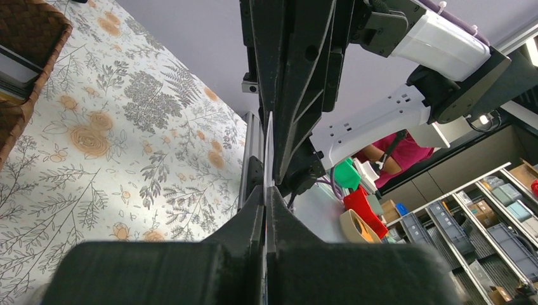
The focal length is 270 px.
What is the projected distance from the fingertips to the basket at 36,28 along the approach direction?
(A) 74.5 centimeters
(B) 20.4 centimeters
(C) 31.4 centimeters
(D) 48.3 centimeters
B
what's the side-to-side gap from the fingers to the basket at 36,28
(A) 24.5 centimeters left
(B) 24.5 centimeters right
A
